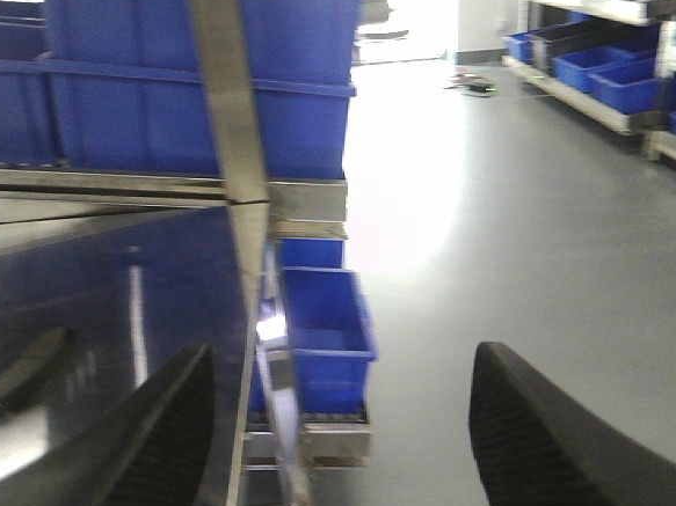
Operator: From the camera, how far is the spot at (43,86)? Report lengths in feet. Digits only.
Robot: 2.9
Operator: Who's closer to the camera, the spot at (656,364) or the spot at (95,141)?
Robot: spot at (95,141)
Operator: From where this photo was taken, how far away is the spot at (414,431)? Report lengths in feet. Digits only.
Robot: 4.6
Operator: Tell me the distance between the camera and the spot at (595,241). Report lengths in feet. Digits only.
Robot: 6.7
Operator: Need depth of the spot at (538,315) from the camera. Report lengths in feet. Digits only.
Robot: 5.7
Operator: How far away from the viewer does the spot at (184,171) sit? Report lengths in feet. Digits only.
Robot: 3.0
